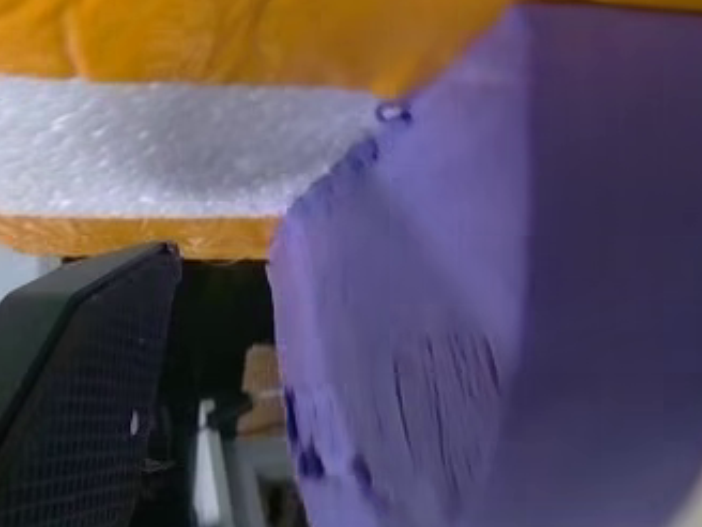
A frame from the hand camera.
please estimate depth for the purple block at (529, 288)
around 62 millimetres
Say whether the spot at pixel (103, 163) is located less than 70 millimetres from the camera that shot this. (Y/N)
N
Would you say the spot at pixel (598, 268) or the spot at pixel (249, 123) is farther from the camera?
the spot at pixel (249, 123)
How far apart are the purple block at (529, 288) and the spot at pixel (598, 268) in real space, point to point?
around 5 millimetres
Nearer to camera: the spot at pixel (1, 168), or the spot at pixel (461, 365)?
the spot at pixel (461, 365)
